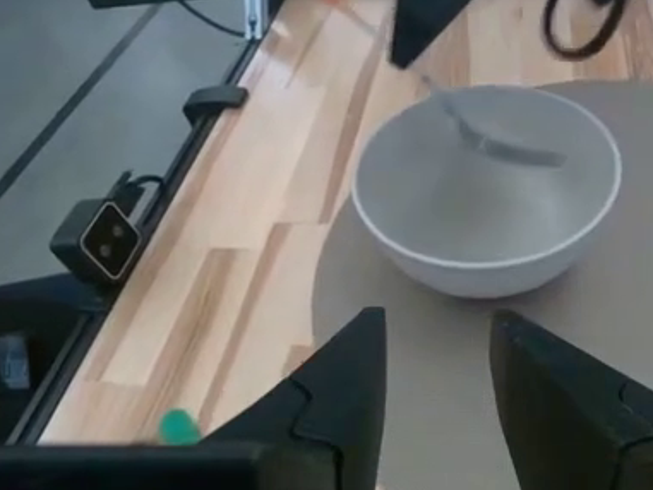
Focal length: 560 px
**Question:** Point 592,412 or point 413,439, which one's closer?
**Answer:** point 592,412

**Question:** Along the viewing direction, how far away is point 312,328, in centimetres? A rough figure will do. Leave out the unit.
**Answer:** 35

**Question:** Estimate the real-world distance between point 290,298 and point 312,328. Report lengths in centimetres. A rough figure will do. Leave out the unit.
**Answer:** 3

**Question:** Straight-line distance, point 456,2 to point 413,439, in centimetres? A rough figure will do. Leave out the unit.
**Answer:** 23

**Question:** depth of point 583,239
Report lengths in centimetres. A rough figure will do. Leave out the unit.
**Answer:** 27

**Question:** Distance of point 290,298 from the lens, in centimetres? A rough figure will do. Leave out the unit.
**Answer:** 37

**Question:** Which is nearer to us in this shot, point 480,129 or point 456,2?
**Answer:** point 456,2

